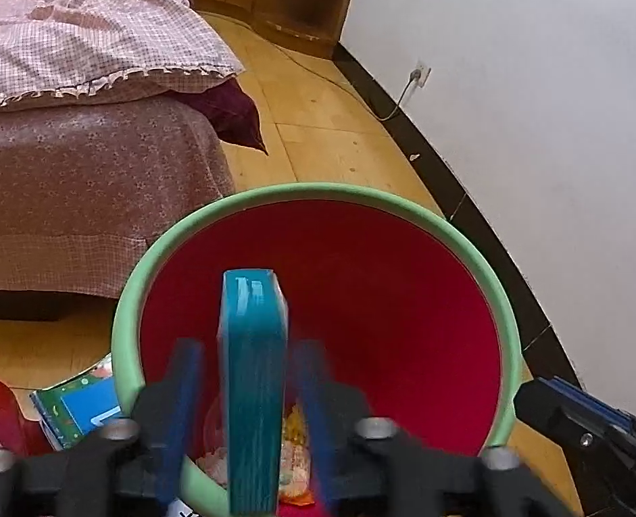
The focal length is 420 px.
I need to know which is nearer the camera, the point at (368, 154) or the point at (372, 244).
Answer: The point at (372, 244)
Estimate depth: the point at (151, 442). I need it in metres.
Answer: Approximately 0.07 m
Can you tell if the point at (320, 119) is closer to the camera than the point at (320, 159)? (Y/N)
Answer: N
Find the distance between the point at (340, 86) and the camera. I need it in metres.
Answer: Approximately 1.88 m
